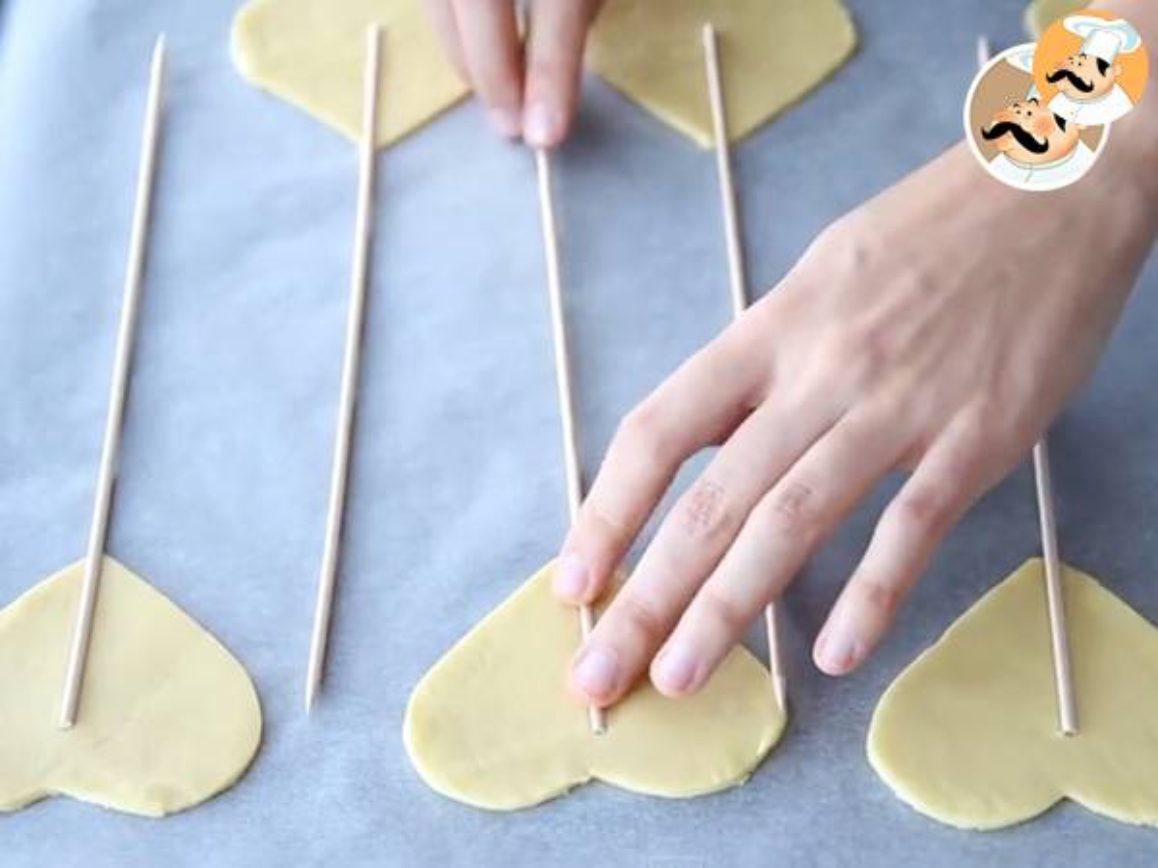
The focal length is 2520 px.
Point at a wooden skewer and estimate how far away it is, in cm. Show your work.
Pixel: (1047, 550)
Endpoints: (983, 35), (1070, 730)
Span in the image = √((1070 − 983)² + (730 − 35)²) = 700 px
Actual span ≈ 17.3 cm
Distance = focal length × actual span / span in the image = 2520 × 17.3 / 700 = 62.3 cm
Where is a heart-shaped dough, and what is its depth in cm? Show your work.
Pixel: (547, 730)
Endpoints: (412, 703), (778, 733)
Span in the image = √((778 − 412)² + (733 − 703)²) = 367 px
Actual span ≈ 8.9 cm
Distance = focal length × actual span / span in the image = 2520 × 8.9 / 367 = 61.1 cm
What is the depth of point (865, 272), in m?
0.64
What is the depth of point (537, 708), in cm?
61.5
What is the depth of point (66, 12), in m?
0.75
